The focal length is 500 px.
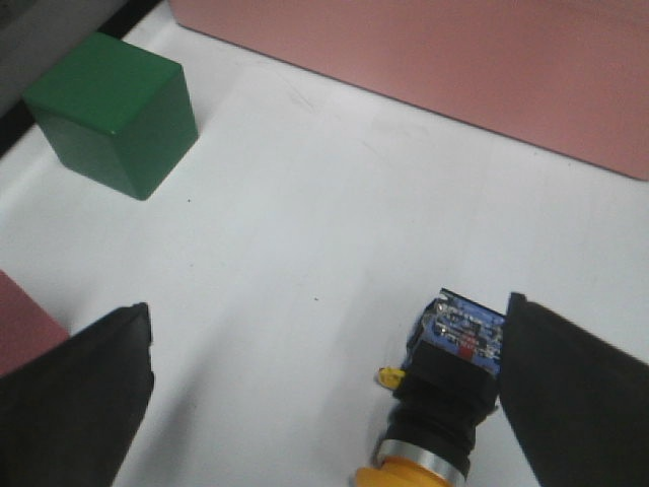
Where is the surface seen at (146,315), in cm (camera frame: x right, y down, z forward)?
(-4.2, 2.1, 11.7)

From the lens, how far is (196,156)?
253 millimetres

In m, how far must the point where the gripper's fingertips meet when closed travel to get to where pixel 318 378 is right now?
0.089

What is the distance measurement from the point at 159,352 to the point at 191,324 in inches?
0.63

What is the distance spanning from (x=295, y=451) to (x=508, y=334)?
10.6 centimetres

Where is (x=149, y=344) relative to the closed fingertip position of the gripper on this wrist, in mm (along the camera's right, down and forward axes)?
(-41, -5, 1)

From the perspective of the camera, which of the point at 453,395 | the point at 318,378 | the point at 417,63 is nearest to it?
the point at 453,395

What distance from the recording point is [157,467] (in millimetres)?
180

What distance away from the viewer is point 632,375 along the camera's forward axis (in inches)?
3.10

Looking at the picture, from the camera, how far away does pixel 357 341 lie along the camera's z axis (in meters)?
0.210

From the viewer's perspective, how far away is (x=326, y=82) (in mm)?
289

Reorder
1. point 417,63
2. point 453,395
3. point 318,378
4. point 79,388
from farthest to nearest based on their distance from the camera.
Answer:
point 417,63, point 318,378, point 453,395, point 79,388

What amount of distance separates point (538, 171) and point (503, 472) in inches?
5.89

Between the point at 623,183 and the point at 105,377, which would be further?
the point at 623,183

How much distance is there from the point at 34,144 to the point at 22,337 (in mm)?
118

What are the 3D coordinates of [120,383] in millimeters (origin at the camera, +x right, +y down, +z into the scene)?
(-41, 32, 101)

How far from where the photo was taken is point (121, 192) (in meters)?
0.238

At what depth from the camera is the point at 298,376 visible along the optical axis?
201 mm

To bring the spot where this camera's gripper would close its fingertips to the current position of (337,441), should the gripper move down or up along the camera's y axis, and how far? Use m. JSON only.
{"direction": "down", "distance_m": 0.049}

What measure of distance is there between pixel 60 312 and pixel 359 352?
123mm

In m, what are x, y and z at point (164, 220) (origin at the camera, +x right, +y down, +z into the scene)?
(-0.074, -0.001, 0.232)

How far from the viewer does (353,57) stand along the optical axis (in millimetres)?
272

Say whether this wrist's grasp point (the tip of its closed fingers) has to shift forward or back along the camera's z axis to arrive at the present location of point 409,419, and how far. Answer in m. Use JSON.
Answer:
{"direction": "forward", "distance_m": 0.059}

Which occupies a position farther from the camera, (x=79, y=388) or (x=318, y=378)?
(x=318, y=378)

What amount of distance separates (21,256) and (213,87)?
129mm

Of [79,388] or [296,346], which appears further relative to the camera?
[296,346]

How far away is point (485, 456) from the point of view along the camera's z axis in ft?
0.634
